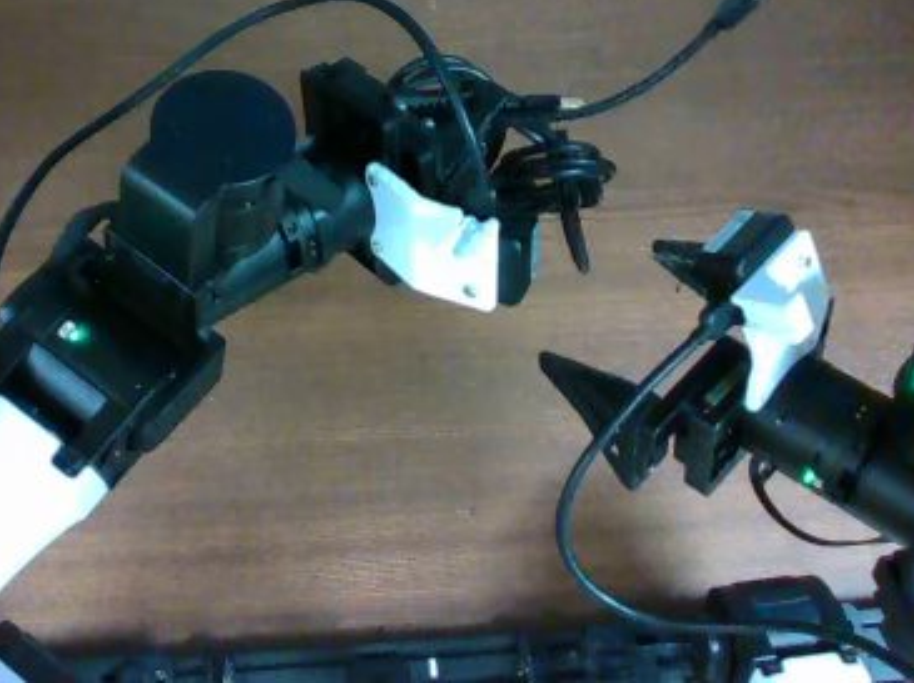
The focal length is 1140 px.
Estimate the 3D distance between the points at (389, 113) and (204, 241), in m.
0.112
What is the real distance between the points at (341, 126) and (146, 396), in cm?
16.3
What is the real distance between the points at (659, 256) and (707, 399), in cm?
12.6
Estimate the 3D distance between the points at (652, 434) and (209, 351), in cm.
21.0
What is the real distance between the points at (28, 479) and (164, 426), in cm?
5.9
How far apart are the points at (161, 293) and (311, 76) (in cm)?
13.4
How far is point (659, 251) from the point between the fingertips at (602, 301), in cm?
4.8
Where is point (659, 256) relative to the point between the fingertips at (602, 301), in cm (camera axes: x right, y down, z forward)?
3.7, -2.4, 1.8
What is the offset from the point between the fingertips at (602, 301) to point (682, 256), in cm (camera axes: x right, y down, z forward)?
4.5, -2.4, 0.4
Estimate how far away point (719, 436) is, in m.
0.532
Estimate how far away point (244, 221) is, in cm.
44.6
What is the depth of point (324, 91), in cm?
53.3
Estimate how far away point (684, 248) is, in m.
0.618
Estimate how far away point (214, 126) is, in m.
0.437
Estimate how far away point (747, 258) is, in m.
0.589
